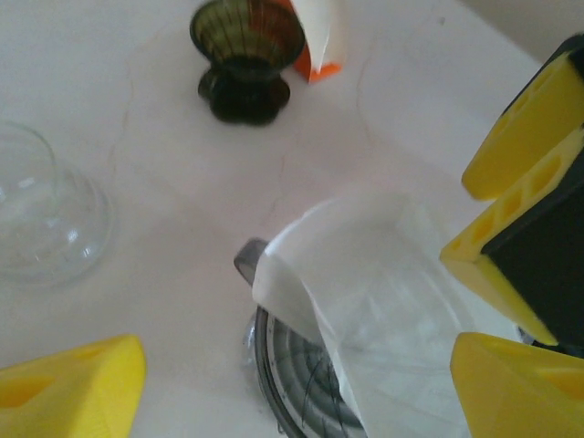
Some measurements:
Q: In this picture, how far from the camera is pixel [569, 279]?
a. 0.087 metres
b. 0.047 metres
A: a
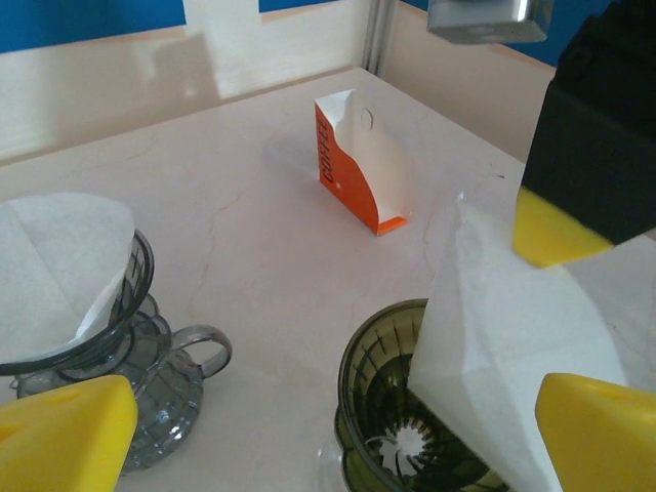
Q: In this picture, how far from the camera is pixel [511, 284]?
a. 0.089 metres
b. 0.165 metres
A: b
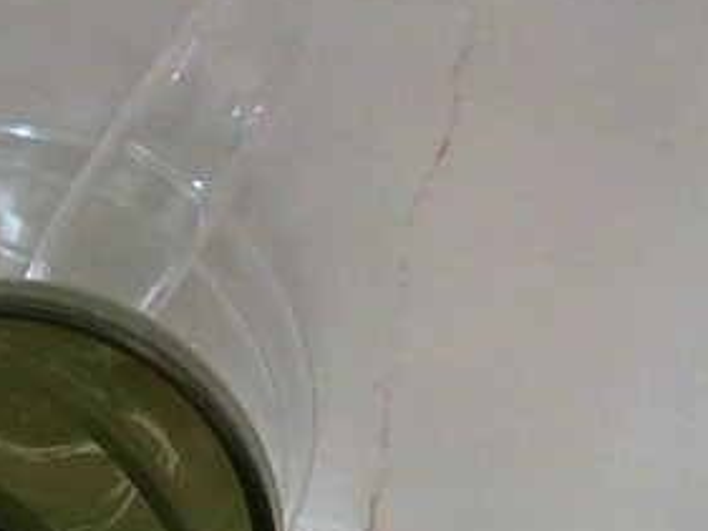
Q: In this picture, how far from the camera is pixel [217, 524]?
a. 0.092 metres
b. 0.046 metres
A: a
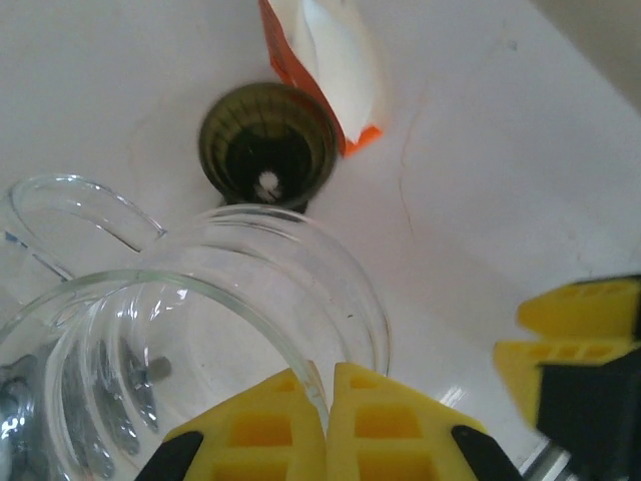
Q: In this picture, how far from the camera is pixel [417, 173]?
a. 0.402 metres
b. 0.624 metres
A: a
